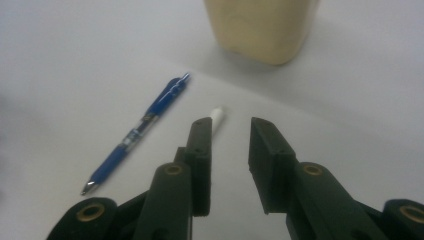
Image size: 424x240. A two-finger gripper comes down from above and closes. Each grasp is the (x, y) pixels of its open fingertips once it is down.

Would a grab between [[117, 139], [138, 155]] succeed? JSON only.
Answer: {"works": true}

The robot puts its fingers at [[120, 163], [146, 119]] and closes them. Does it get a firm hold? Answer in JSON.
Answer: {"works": false, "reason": "too_narrow"}

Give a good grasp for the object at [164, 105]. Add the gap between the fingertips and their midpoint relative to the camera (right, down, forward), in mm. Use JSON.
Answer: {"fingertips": [[129, 124], [151, 142]], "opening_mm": 33, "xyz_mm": [-69, 13, 209]}

